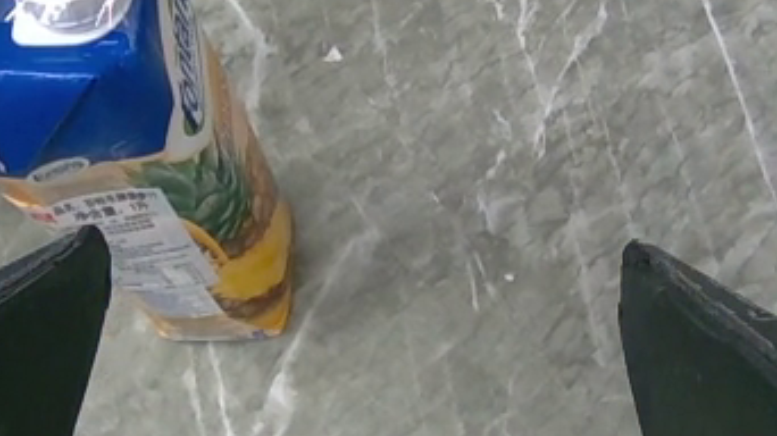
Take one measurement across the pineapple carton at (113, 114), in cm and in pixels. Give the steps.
Actual span ≈ 8.4 cm
Endpoints: (28, 214), (196, 20)
Apparent span = √((196 - 28)² + (214 - 20)²) = 257 px
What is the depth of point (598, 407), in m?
0.402
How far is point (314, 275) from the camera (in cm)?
43.9
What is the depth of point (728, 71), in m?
0.479
